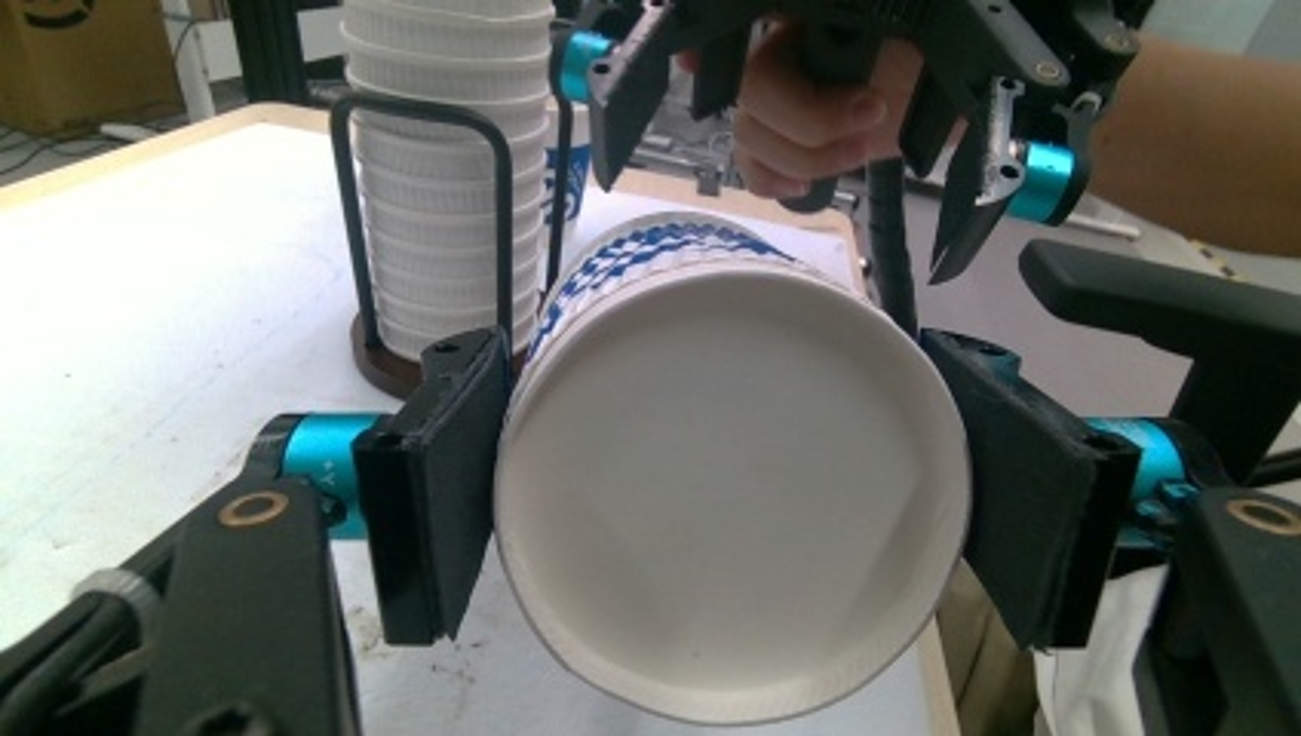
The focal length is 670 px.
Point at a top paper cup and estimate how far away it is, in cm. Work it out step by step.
Position in the image: (734, 479)
Endpoints: (620, 694), (828, 279)
Size in the image = √((828 − 620)² + (694 − 279)²) = 464 px
Actual size ≈ 5.7 cm
Depth = focal length × actual size ÷ size in the image = 670 × 5.7 ÷ 464 = 8.2 cm
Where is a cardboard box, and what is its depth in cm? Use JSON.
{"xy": [87, 75], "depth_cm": 195.3}
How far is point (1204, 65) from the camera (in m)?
0.270
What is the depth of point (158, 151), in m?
0.486
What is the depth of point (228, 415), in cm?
27.6
